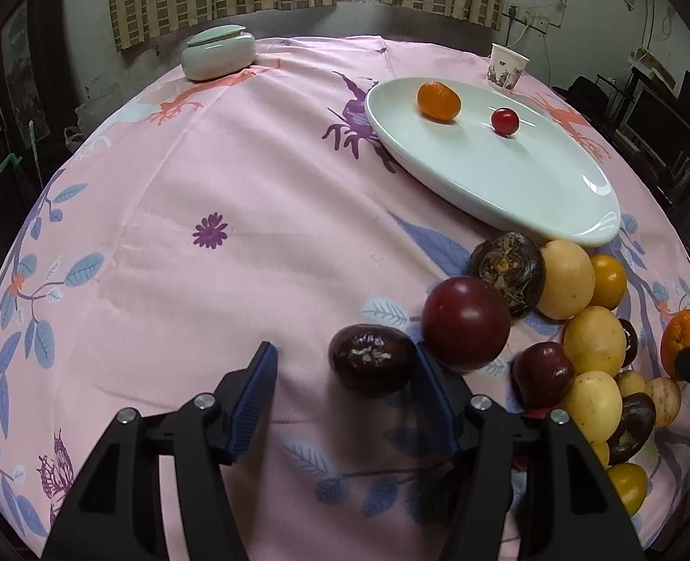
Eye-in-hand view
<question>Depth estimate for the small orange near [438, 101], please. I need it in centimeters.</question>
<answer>21.9 centimeters</answer>
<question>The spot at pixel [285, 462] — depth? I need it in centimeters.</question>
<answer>9.7 centimeters</answer>
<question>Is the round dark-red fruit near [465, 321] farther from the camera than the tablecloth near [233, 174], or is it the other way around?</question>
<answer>the tablecloth</answer>
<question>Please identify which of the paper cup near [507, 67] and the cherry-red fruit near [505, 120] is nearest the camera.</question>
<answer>the cherry-red fruit</answer>
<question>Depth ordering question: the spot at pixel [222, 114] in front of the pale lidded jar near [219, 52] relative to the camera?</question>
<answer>yes</answer>
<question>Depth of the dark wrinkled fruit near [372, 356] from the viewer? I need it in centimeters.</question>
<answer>9.8 centimeters</answer>
